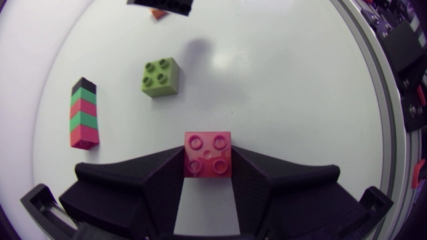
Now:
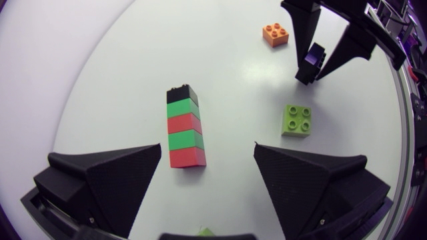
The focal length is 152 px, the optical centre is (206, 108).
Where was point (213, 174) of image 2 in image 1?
[104, 150]
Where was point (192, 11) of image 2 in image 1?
[109, 15]
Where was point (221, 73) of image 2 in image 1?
[113, 59]
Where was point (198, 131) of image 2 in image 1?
[91, 113]
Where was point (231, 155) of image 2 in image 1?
[114, 129]
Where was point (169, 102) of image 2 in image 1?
[72, 95]
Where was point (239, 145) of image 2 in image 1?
[119, 118]
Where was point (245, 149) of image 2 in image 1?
[122, 120]
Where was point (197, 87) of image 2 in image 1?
[97, 78]
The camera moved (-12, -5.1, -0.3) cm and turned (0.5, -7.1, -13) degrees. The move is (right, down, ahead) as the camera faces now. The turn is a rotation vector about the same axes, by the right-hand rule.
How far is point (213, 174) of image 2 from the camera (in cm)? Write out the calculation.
Same point in image 1: (104, 150)
Lens distortion: too large to triangulate
Depth by eye ≈ 16.5 cm
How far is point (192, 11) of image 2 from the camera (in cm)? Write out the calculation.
Same point in image 1: (109, 15)
Lens distortion: too large to triangulate
Depth by eye ≈ 30.5 cm
